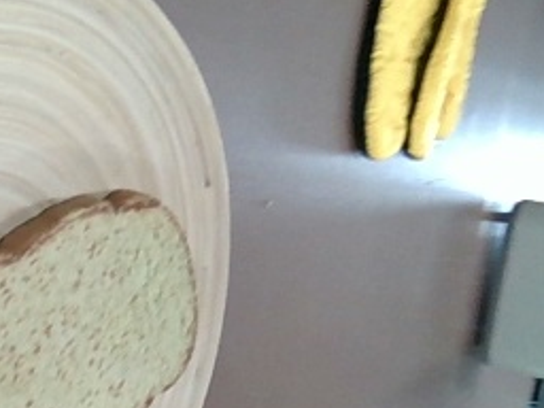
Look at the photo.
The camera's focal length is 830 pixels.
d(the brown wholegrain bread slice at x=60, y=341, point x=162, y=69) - 5.1 inches
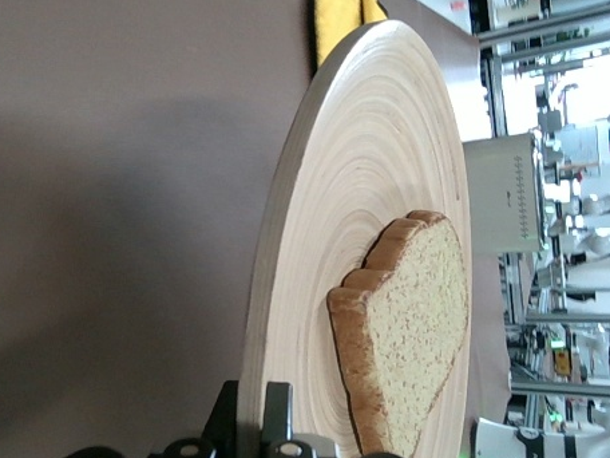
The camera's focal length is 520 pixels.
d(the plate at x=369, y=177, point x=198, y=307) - 6.7 inches
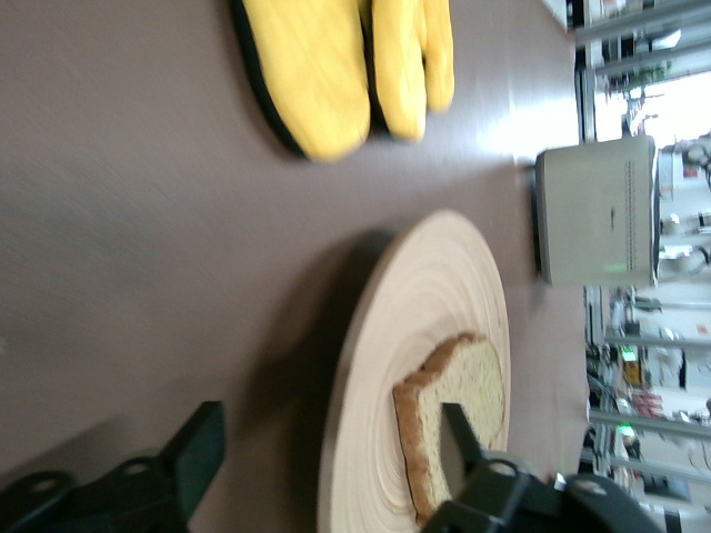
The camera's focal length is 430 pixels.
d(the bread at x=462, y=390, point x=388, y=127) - 8.4 inches
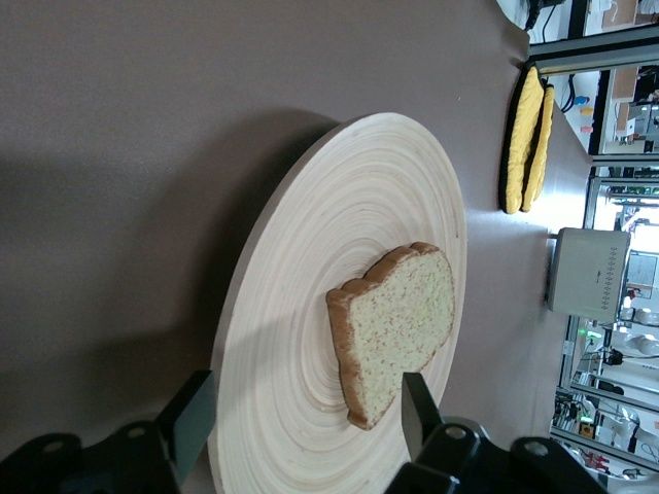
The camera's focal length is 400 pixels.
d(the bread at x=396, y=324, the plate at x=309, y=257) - 4.5 inches
